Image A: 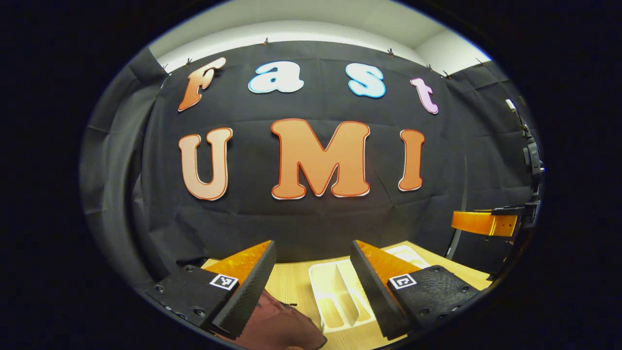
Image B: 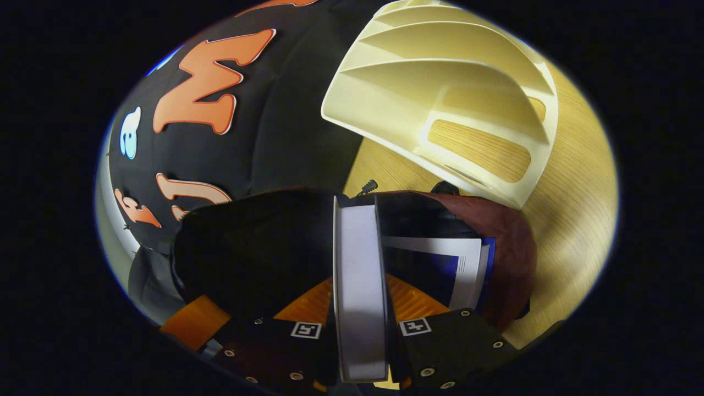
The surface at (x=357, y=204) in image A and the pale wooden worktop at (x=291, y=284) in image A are 18.1 inches apart.
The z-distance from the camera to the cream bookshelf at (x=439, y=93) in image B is 8.6 inches.
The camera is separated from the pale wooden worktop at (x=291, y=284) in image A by 19.0 inches.
